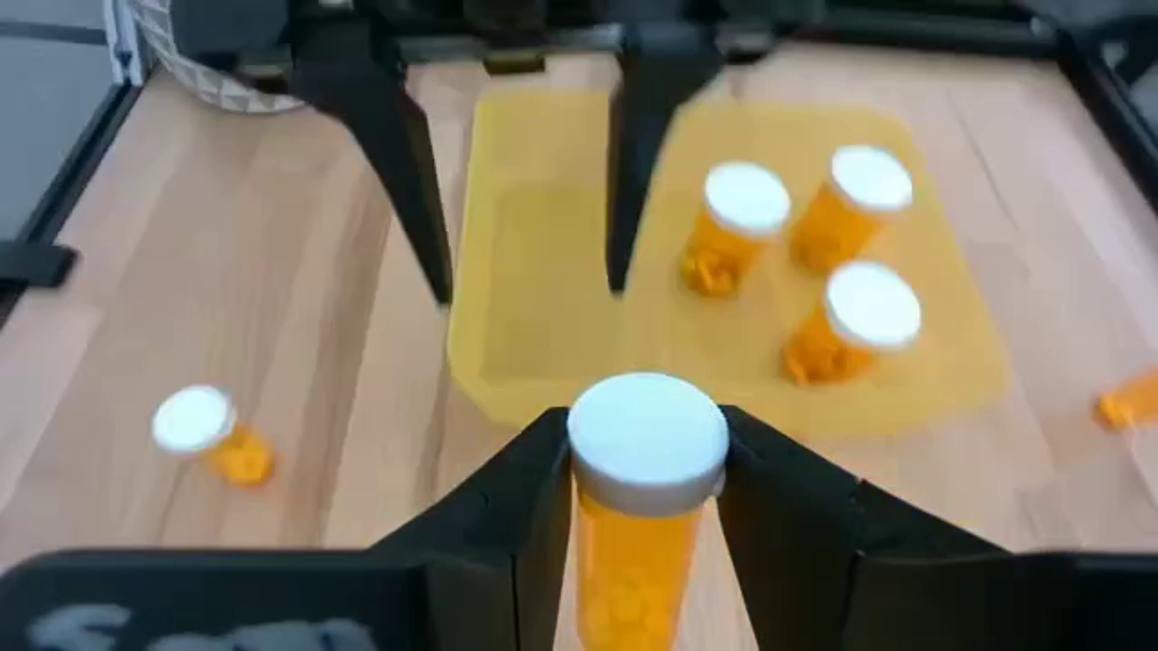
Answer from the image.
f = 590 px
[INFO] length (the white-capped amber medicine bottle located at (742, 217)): 3.0 in.
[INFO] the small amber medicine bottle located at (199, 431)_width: 1.0 in.
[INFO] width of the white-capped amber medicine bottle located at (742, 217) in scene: 1.5 in.
